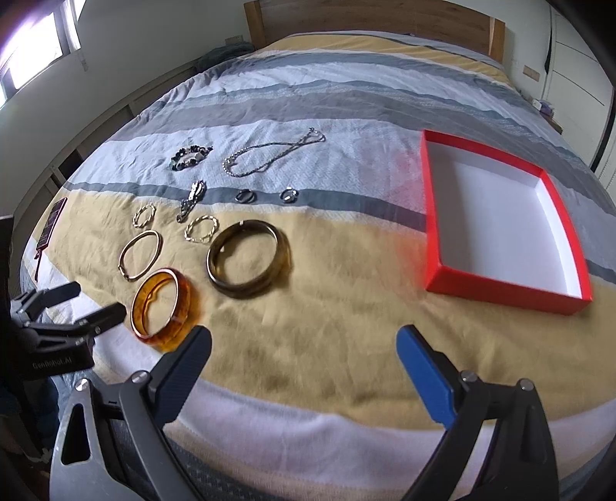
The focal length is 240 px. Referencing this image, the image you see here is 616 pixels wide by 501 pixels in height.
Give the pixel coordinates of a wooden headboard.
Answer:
[369, 15]

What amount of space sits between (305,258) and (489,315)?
0.162 meters

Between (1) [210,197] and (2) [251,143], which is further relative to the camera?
(2) [251,143]

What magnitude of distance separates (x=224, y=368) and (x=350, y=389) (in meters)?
0.089

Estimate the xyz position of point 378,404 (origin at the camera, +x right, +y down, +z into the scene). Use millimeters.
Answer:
(48, 95, 130)

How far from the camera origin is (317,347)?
15.2 centimetres

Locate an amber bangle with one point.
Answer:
(184,304)

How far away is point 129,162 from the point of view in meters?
0.365

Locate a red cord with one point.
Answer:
[38, 258]

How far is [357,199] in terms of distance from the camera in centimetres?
21.9

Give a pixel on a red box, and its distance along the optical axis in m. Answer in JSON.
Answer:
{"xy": [500, 292], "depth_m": 0.133}

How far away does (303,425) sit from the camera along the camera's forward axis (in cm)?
12.5

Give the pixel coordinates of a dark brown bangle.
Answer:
[246, 290]

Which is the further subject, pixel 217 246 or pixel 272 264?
pixel 217 246

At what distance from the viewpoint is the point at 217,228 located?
23.3 cm

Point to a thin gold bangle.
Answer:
[124, 269]

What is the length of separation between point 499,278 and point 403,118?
0.958 ft

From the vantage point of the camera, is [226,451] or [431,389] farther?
[226,451]

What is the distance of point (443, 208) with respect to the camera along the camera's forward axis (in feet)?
0.697

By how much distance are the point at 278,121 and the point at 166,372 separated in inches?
15.14

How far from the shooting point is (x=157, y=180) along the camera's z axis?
1.001 ft

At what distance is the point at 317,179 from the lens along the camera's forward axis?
0.243 m

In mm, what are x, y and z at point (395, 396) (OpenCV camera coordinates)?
(60, 91, 130)
